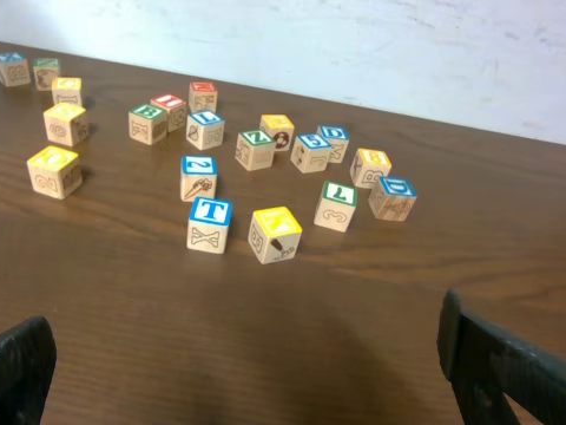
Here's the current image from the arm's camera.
the spot at [217, 280] or the spot at [539, 63] farther away: The spot at [539, 63].
depth to the spot at [445, 163]: 48.7 centimeters.
larger camera distance the spot at [11, 99] or the spot at [268, 25]: The spot at [268, 25].
farther from camera (the spot at [214, 231] vs the spot at [465, 193]): The spot at [465, 193].
the spot at [11, 99] ↔ the spot at [268, 25] distance: 33.7 centimeters.
